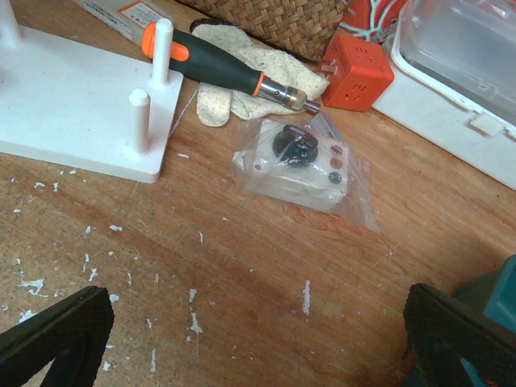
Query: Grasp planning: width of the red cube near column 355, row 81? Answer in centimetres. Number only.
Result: 8.5
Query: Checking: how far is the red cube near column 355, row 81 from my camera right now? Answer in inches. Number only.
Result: 13.3
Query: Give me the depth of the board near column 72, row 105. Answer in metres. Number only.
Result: 0.247
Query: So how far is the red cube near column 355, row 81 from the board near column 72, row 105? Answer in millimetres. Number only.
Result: 274
